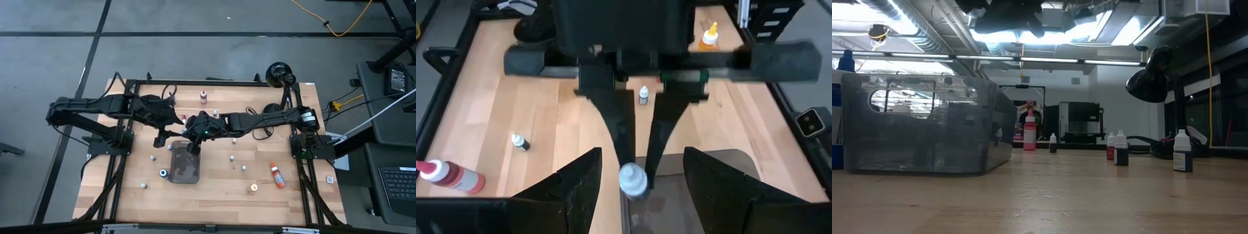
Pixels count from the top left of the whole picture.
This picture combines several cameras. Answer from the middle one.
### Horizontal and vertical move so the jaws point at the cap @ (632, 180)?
0.6 centimetres to the left and 2.1 centimetres down

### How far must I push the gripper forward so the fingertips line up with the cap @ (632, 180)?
0.8 centimetres

